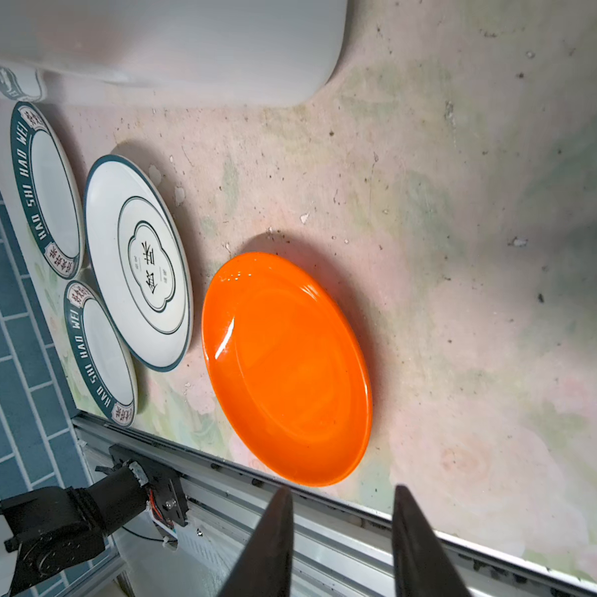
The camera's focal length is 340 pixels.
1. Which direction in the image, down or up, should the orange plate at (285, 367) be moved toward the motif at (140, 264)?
up
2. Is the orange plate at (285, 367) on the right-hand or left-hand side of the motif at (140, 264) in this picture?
right
